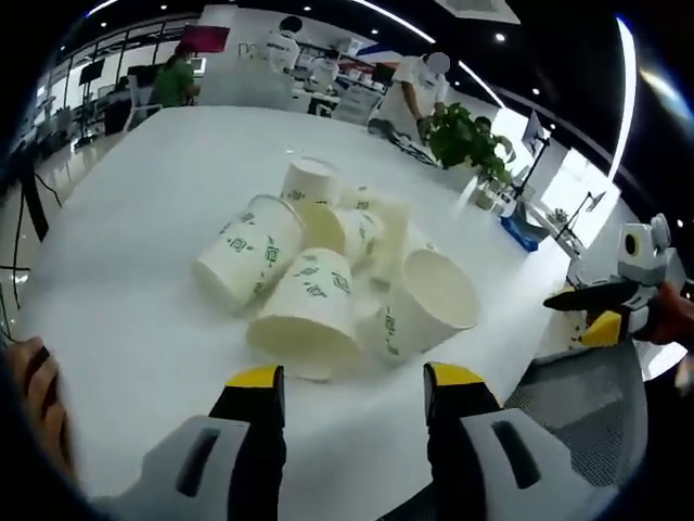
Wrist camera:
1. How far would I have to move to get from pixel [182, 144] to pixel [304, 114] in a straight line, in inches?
28.2 in
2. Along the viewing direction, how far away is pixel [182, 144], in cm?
35.4 cm
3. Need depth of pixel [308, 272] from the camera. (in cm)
15.3 cm
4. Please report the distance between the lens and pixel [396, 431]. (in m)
0.140 m
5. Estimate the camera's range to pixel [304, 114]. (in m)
0.905 m
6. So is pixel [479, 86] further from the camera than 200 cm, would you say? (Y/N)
Y
